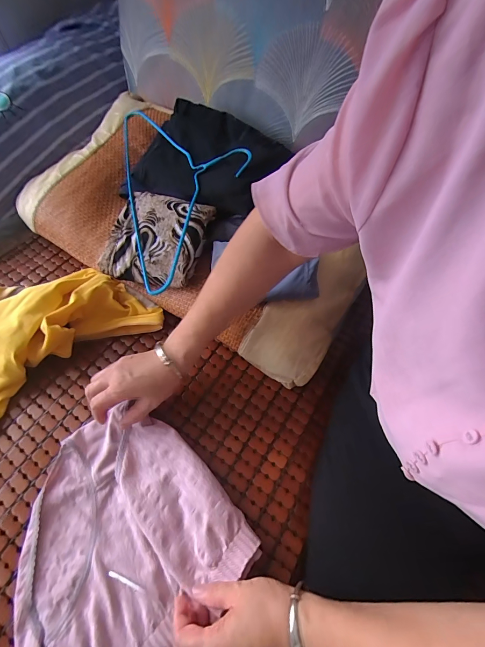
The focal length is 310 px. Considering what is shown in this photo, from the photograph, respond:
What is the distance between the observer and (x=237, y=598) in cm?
29.2

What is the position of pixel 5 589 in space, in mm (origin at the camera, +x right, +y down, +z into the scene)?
(-266, 297, 350)

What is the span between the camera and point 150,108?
64.8 cm

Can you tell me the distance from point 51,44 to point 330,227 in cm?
75.0

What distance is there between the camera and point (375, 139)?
203mm

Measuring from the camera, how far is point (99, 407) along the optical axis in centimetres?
37.9

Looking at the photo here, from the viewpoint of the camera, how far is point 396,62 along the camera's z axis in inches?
6.88

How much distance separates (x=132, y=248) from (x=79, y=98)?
40.1 cm

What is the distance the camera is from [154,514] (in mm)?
368

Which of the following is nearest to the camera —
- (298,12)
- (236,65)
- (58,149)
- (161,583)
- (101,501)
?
(161,583)

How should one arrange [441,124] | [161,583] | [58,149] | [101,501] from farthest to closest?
[58,149] → [101,501] → [161,583] → [441,124]

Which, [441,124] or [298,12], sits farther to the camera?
[298,12]

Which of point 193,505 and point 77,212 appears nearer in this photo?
point 193,505

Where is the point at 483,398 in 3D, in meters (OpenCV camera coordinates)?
(0.160, 0.050, 0.207)

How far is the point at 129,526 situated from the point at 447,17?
1.688 ft

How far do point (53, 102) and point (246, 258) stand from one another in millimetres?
546

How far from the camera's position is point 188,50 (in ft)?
1.836

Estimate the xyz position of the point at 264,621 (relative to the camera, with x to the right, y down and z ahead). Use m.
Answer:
(0.019, 0.258, 0.271)

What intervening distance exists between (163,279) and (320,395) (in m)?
0.298

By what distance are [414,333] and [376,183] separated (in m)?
0.114

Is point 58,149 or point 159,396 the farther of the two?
point 58,149

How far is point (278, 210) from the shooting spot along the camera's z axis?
32.1 cm

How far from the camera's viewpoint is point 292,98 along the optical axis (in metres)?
0.542
